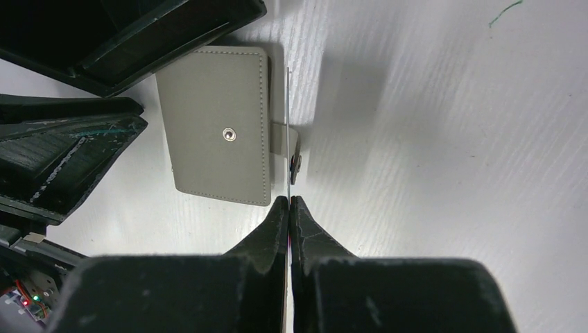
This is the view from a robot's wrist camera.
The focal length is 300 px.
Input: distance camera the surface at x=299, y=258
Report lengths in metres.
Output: 0.075 m
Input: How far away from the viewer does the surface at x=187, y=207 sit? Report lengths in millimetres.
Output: 256 mm
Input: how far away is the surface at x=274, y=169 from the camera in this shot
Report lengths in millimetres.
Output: 207 mm
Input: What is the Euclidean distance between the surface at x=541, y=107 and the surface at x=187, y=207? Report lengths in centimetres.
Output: 24.7 cm
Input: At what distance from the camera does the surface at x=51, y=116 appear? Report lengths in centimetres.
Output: 18.5 cm
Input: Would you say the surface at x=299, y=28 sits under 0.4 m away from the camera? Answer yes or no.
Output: yes
